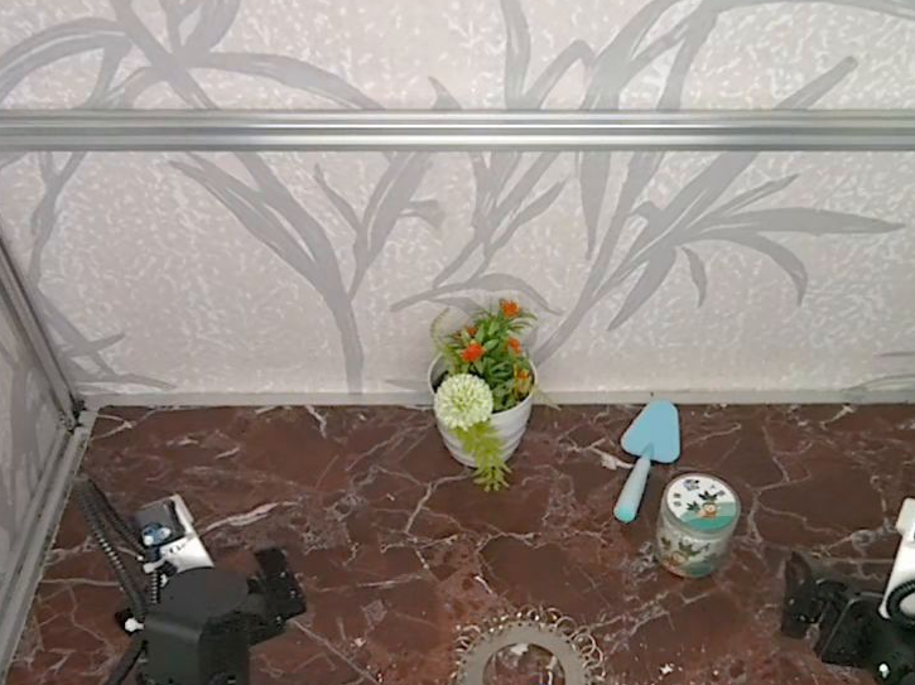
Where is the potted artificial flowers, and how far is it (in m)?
(481, 377), 1.051 m
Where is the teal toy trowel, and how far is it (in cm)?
(655, 433), 119.4 cm
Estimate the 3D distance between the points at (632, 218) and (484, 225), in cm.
17.4
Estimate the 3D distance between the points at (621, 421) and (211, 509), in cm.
53.5
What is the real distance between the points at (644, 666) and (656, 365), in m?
0.445
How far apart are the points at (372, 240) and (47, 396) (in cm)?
49.8
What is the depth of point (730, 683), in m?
0.977
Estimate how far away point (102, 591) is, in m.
1.059
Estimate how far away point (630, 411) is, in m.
1.230
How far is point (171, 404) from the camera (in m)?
1.252
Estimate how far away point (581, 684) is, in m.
0.971
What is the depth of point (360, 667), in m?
0.989
